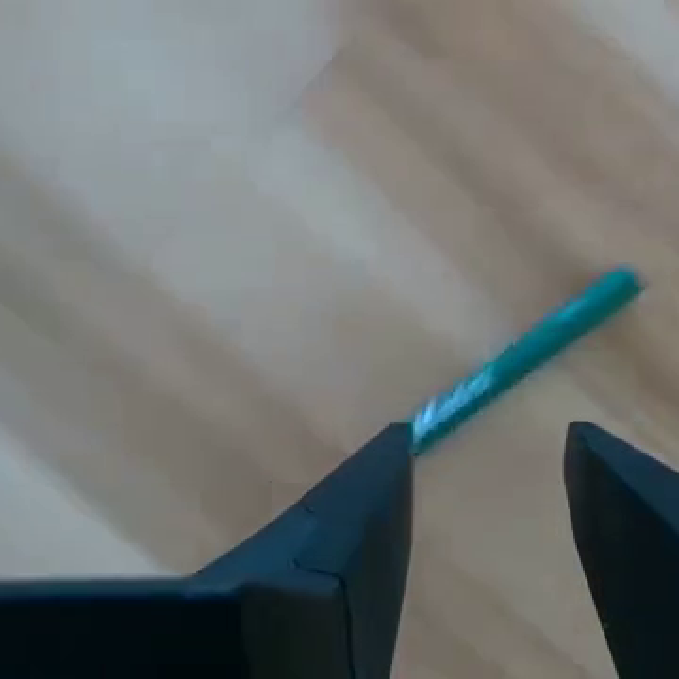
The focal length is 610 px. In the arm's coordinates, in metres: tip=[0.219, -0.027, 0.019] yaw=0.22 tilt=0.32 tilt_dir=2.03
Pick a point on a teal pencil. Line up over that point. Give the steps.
Teal pencil: pixel (613, 291)
Where the gripper would land: (486, 410)
Gap right in the picture ≈ 0.030 m
Gap up in the picture ≈ 0.029 m
Picture right, in the arm's axes = (cos(yaw), sin(yaw)) = (cos(0.22), sin(0.22)) = (0.976, 0.218)
Picture up, in the arm's axes = (-sin(yaw), cos(yaw)) = (-0.218, 0.976)
Move = gap right · picture right + gap up · picture up = 0.030 · (0.976, 0.218) + 0.029 · (-0.218, 0.976) = (0.023, 0.035) m
Goal = tip + move = (0.219, -0.027) + (0.023, 0.035) = (0.242, 0.008) m
Distance to move = √(0.023² + 0.035²) = 0.042 m
Lined up to begin with (within 0.02 m)? 0.042 ≥ 0.02, so no
